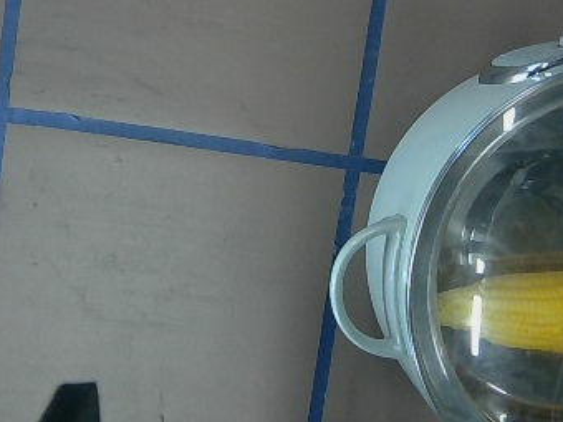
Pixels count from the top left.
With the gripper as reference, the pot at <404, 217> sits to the right.
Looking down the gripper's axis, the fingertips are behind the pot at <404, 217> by 24.4cm.
